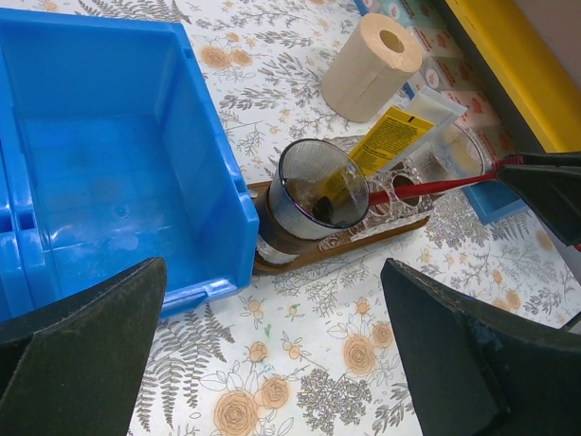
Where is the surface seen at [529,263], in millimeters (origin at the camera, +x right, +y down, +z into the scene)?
(389, 74, 612)

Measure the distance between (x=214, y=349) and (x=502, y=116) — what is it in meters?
0.599

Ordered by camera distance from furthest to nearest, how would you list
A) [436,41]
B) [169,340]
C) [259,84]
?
[436,41]
[259,84]
[169,340]

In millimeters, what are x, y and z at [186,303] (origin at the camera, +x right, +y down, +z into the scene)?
(-84, 69, 294)

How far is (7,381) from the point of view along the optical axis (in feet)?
0.199

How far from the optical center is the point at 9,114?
9.11 inches

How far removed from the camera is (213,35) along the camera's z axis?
1.681 ft

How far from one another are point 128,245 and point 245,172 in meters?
0.159

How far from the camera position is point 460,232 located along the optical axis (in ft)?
1.855

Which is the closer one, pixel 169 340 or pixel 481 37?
pixel 169 340

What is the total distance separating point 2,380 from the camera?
0.196 ft

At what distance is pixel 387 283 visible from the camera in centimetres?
14.7

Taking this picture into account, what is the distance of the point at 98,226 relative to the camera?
33.3 centimetres

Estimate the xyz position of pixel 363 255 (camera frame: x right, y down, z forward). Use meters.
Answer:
(0.090, 0.046, 0.462)

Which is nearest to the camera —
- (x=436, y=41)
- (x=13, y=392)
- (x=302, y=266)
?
(x=13, y=392)

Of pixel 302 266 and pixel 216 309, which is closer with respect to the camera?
pixel 216 309

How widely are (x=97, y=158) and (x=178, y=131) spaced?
0.282 feet

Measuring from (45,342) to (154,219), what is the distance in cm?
30.1

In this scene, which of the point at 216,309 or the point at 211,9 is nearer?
the point at 216,309

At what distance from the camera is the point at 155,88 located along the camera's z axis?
14.69 inches

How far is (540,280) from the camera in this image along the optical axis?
605 mm

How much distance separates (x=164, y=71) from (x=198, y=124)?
0.276 ft

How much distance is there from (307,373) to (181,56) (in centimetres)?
31.8
